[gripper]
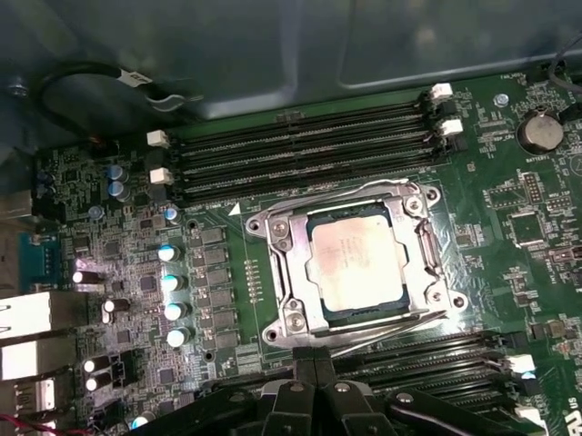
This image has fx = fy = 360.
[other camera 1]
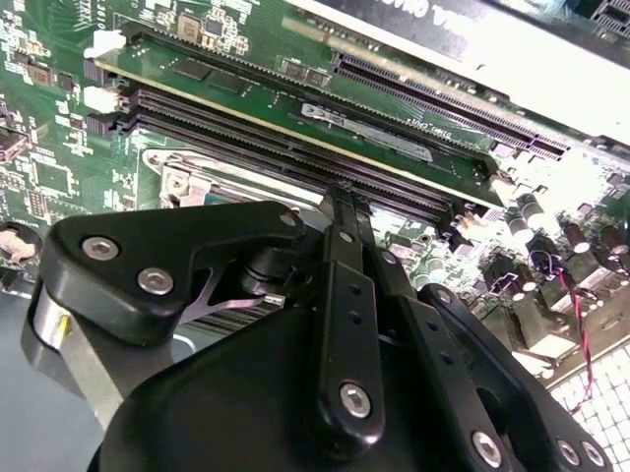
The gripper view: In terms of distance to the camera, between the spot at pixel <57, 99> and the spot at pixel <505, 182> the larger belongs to the spot at pixel <505, 182>.
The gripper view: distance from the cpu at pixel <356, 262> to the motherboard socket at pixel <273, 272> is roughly 4 cm
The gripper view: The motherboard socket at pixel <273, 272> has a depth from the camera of 18 cm.
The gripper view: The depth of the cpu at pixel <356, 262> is 18 cm.
